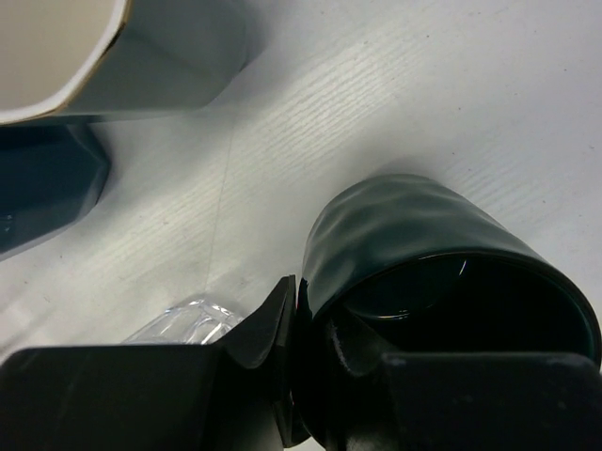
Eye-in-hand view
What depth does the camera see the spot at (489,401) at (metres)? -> 0.031 metres.
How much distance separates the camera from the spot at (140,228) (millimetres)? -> 214 millimetres.
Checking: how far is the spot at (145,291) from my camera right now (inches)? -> 8.9 inches.
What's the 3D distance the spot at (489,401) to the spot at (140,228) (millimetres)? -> 216 millimetres.
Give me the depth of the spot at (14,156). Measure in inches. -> 5.4 inches.
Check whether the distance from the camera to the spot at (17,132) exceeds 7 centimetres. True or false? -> True.
